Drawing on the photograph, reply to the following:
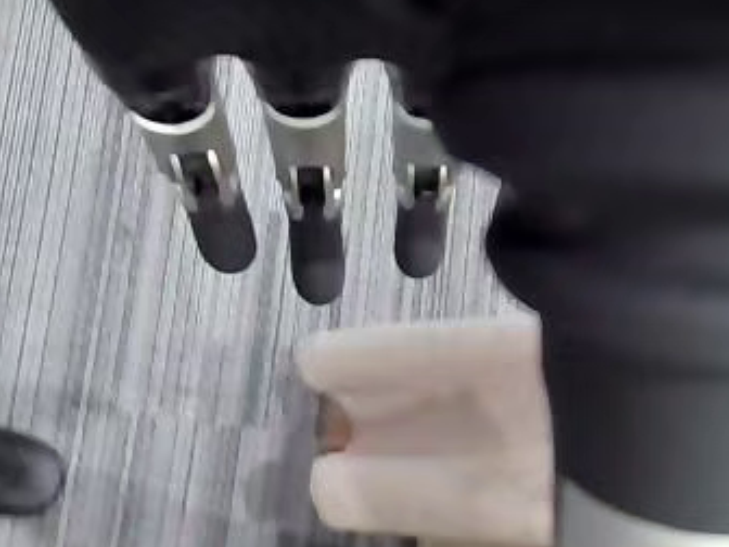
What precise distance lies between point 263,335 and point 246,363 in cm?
3.3

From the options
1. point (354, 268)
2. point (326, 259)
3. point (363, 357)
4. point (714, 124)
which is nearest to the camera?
point (714, 124)

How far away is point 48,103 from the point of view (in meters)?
0.591

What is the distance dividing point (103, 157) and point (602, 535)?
23.86 inches

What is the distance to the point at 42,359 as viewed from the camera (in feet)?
1.797

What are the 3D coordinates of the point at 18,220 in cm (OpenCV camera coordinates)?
(-28.4, -4.1, 56.2)

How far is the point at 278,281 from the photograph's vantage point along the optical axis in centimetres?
64.9

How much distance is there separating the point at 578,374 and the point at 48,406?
0.568 m

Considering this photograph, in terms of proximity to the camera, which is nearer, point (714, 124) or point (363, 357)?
point (714, 124)

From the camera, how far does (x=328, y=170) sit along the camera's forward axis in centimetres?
16.8

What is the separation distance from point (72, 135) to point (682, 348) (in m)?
0.619

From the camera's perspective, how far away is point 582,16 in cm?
5.0

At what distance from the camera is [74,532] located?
0.528 meters

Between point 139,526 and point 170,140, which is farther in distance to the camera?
point 139,526

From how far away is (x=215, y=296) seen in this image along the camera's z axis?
61.9 cm

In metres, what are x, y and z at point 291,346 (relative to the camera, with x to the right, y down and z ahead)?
(-0.071, 0.072, 0.641)

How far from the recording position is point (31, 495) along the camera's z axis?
511 mm

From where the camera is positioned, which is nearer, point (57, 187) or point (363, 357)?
point (363, 357)

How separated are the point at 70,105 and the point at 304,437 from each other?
1.173 ft

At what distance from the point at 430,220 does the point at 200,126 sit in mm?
60

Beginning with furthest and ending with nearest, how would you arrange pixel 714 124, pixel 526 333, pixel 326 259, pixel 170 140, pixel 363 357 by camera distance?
pixel 363 357 → pixel 526 333 → pixel 326 259 → pixel 170 140 → pixel 714 124

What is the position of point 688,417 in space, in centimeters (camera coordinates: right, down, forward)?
(2.8, 1.2, 5.4)

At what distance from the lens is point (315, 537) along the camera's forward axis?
2.003ft
